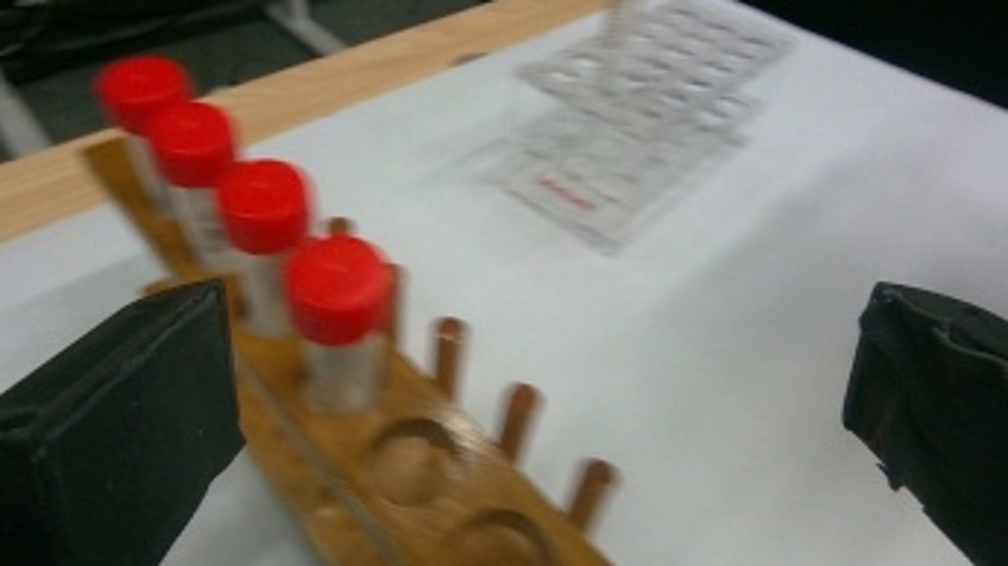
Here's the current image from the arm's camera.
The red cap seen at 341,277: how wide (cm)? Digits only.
1.9

